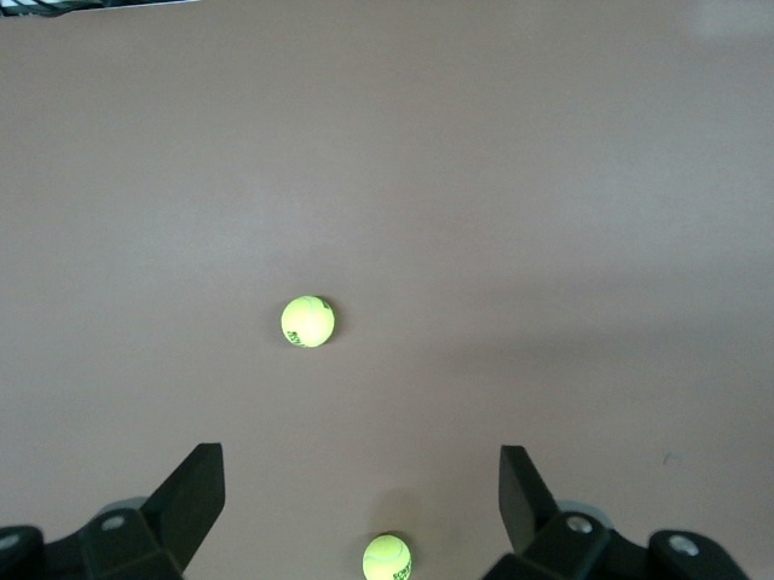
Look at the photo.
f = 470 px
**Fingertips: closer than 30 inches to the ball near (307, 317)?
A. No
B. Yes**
B.

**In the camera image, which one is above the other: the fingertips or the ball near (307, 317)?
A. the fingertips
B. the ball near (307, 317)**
B.

